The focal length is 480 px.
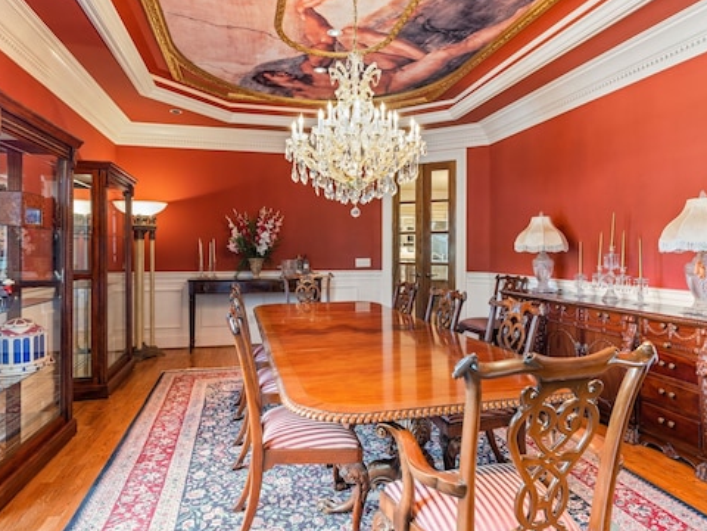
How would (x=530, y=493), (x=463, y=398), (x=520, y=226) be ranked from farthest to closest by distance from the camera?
(x=520, y=226), (x=463, y=398), (x=530, y=493)

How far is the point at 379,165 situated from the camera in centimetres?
340

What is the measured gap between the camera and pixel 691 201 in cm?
281

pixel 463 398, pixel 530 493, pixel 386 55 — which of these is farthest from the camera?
pixel 386 55

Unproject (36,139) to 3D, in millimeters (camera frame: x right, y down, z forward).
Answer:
(-1744, -695, 2601)

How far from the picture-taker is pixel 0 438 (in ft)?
7.94

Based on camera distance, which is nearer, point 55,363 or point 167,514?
point 167,514

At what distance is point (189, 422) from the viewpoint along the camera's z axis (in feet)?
11.2

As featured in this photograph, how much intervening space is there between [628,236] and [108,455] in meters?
4.00

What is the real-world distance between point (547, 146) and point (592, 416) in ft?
13.4

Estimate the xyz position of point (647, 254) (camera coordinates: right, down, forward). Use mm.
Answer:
(2227, -87, 3585)

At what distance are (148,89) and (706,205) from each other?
462 cm

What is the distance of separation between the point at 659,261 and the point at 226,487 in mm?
3283

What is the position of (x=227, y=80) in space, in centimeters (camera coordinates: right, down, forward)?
(-128, -188, 477)

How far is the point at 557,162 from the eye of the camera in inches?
181

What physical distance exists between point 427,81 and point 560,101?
4.31ft

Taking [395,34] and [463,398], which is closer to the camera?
[463,398]

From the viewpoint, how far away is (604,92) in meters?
3.93

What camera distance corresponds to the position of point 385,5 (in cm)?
327

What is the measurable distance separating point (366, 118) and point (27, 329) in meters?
2.40

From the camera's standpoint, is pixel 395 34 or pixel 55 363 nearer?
pixel 55 363

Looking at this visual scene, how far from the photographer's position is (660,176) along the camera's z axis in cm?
345

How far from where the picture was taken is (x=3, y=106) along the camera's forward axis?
221 cm
